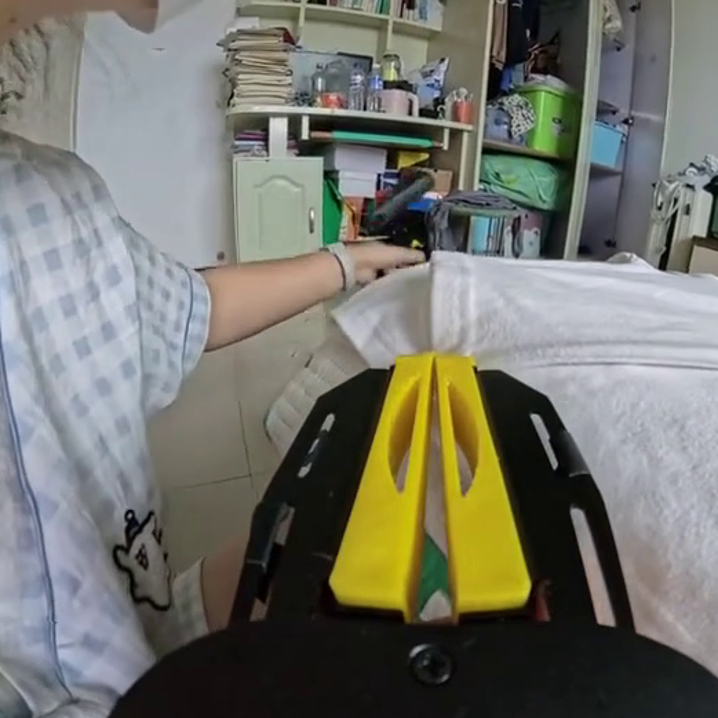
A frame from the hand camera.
**Question:** Given 1 meter, is the spot at 561,94 nearer the camera than that?
**Answer:** nope

**Question:** Distance of the spot at 280,37 relative to the spot at 561,94?
**Answer:** 1.62 meters

**Question:** Check: the spot at 244,57 nearer than 2.9 meters to camera?
**Answer:** yep

**Question:** I'm checking: the spot at 201,164 further than 1 meter from the camera?
**Answer:** yep

